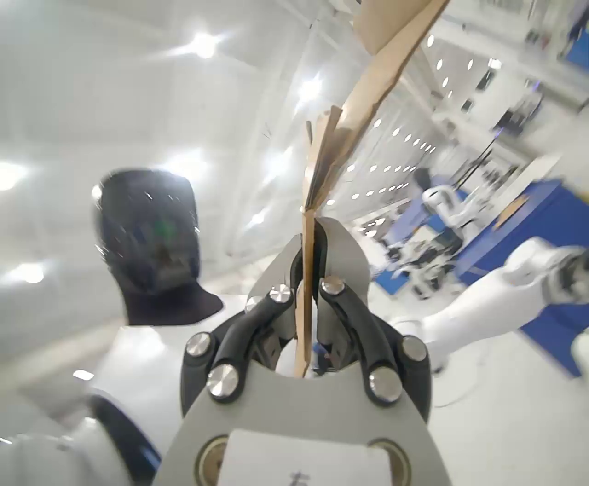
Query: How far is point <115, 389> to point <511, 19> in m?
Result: 5.88 meters
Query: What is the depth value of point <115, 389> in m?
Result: 0.24 meters
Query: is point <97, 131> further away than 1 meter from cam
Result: Yep
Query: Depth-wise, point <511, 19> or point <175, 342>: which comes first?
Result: Point <175, 342>
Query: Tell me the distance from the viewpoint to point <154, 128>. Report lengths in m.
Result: 2.92 meters
